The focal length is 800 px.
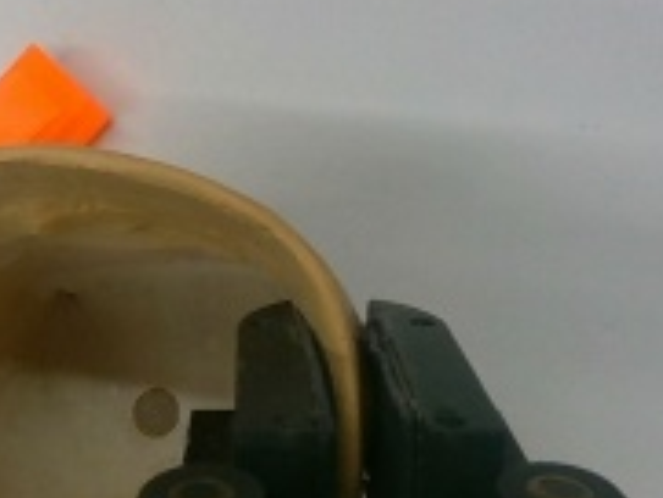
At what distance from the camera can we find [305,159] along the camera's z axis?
17.5 cm

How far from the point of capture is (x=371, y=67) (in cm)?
17.6

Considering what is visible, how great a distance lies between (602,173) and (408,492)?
0.107 metres

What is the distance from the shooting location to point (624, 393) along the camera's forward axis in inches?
6.20

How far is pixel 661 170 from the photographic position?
0.164 metres

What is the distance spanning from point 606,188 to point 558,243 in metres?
0.014

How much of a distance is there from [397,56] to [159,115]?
2.13 inches

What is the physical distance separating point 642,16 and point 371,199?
0.065m

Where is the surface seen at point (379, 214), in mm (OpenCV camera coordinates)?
(10, -7, 171)

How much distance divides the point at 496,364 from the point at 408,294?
0.023 meters

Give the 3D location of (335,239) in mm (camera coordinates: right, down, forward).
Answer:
(0, -2, 171)

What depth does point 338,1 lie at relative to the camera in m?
0.179

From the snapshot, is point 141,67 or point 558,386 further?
point 141,67

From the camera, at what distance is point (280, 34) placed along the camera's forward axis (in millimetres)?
180

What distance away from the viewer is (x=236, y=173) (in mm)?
176

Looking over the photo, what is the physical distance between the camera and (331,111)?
0.176m

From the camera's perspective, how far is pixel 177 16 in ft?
0.604

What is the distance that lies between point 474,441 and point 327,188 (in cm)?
10.4

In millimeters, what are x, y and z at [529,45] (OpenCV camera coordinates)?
(40, -41, 172)
